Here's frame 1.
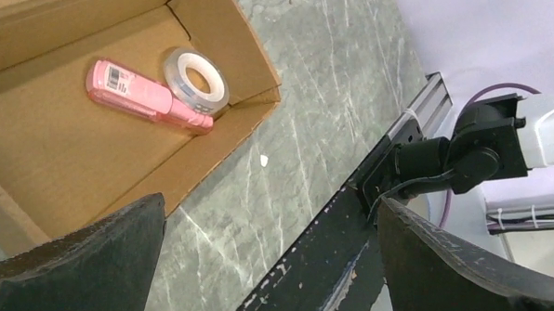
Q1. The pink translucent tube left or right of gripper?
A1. left

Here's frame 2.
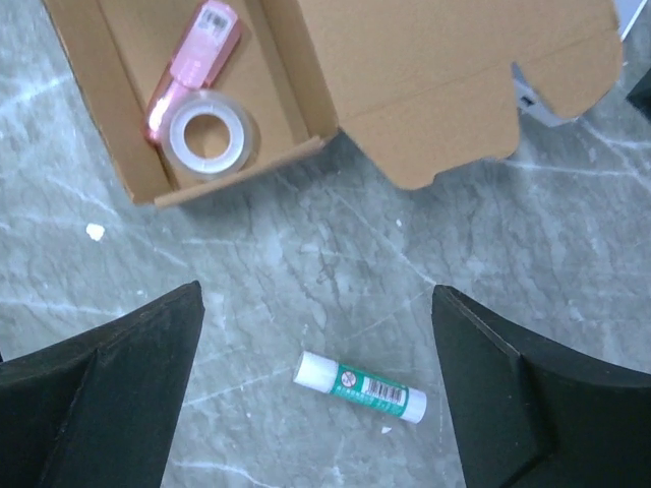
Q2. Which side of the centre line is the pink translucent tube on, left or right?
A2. left

